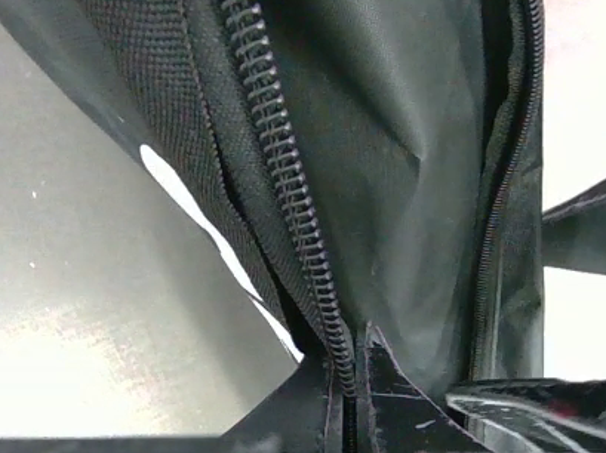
Q: Tell me the distance from the viewpoint to the spot at pixel column 580, row 361.
A: about 40.7 cm
Q: the depth at the spot at pixel column 559, row 311?
A: about 39.1 cm
Q: how far is the spot at pixel column 100, row 182 from the spot at pixel column 559, row 311 in real life
A: about 31.0 cm
Q: distance camera the spot at pixel column 100, row 182
A: about 24.7 cm
Q: which is deeper the spot at pixel column 473, row 54 or the spot at pixel column 68, row 313
A: the spot at pixel column 68, row 313
Q: What distance is the spot at pixel column 313, row 252 from the camera at?
A: about 10.5 cm
Q: Quick one: depth of the spot at pixel column 237, row 364?
A: about 28.1 cm
Q: Distance, the spot at pixel column 68, row 313 to the spot at pixel column 473, row 54?
A: about 18.7 cm
